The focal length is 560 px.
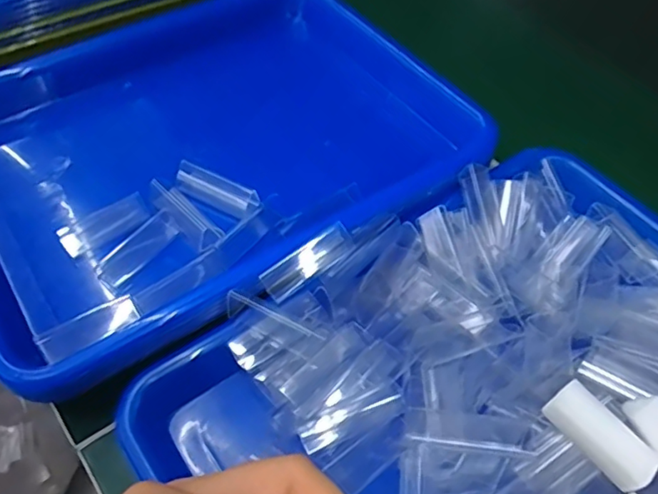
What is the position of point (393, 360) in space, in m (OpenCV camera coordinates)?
(0.034, 0.061, 0.300)

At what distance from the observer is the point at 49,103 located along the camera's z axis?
1.345 ft

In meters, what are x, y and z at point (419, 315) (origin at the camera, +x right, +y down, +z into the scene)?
(0.049, 0.037, 0.307)

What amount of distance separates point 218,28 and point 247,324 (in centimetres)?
27.2

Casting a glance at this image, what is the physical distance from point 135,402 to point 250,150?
0.898 feet

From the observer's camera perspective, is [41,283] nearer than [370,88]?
Yes

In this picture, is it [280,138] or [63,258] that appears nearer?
[63,258]

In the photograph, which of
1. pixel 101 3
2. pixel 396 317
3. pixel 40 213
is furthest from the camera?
pixel 101 3

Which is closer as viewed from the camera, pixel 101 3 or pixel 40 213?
pixel 40 213

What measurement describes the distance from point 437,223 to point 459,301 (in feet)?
0.162

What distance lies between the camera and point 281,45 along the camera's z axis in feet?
1.604

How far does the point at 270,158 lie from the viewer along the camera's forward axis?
49.6cm

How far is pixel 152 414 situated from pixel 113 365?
33 millimetres

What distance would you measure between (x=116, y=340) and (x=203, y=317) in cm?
4.7

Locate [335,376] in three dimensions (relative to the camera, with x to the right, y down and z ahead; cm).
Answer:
(0.3, 6.9, 29.4)

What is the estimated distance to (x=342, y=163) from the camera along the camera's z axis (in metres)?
0.523

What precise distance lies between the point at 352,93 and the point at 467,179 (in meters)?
0.186

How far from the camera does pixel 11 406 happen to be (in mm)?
769

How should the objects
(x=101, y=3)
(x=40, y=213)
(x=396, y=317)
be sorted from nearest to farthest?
1. (x=396, y=317)
2. (x=40, y=213)
3. (x=101, y=3)

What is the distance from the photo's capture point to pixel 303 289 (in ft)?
1.023

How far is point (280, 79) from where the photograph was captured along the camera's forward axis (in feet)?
1.629

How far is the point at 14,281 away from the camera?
0.317m

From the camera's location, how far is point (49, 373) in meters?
0.261
